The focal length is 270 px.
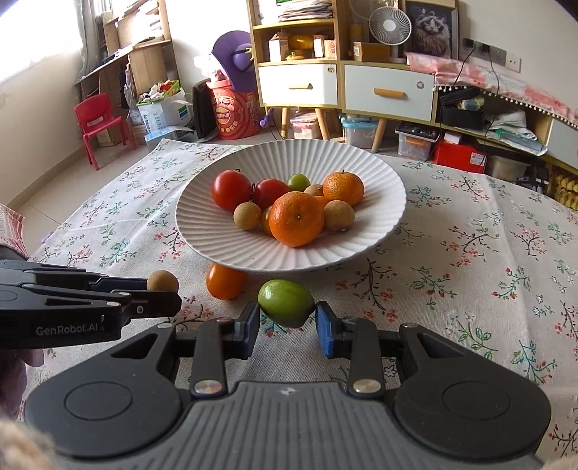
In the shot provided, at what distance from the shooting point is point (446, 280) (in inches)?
7.43

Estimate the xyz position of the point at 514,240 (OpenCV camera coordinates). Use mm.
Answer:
(237, -5, 205)

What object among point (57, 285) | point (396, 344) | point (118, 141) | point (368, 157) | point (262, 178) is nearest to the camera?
point (396, 344)

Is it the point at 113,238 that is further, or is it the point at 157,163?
the point at 157,163

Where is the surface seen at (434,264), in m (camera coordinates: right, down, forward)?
(0.124, 0.016, 0.203)

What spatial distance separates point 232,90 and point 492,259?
132.9cm

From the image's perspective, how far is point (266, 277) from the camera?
0.708 feet

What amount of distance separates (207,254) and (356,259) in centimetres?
11.8

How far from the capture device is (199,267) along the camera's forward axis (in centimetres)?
23.2

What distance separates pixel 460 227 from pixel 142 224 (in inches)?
14.02

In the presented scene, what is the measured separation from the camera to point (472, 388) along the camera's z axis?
47mm

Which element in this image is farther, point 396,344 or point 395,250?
point 395,250

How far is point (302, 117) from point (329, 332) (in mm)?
1234

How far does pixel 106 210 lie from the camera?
1.087 ft

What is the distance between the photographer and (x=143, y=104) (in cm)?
128.5

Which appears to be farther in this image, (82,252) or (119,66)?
(119,66)

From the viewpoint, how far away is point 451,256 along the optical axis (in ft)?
0.67

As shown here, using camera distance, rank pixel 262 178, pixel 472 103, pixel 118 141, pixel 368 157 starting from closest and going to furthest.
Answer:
pixel 368 157, pixel 262 178, pixel 472 103, pixel 118 141

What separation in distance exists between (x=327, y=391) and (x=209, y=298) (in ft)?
0.55

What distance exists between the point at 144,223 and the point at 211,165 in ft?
0.36

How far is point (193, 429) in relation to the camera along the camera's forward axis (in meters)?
0.04

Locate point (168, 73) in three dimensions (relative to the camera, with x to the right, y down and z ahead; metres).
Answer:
(-0.835, -1.215, 1.473)

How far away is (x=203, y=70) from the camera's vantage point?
137.6cm
